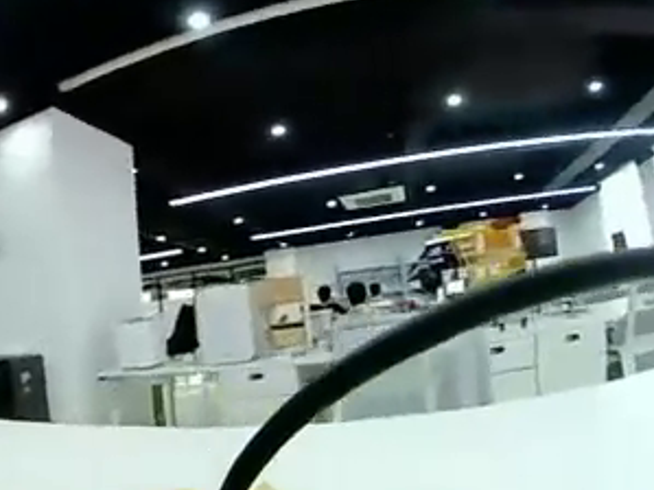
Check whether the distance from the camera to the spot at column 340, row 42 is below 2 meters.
No.

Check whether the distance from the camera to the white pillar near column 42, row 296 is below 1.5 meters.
No.

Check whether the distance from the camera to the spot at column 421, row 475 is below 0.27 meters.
No.

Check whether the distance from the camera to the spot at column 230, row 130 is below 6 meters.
Yes.

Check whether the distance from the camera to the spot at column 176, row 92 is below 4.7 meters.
Yes.

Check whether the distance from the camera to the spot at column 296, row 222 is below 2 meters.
No.

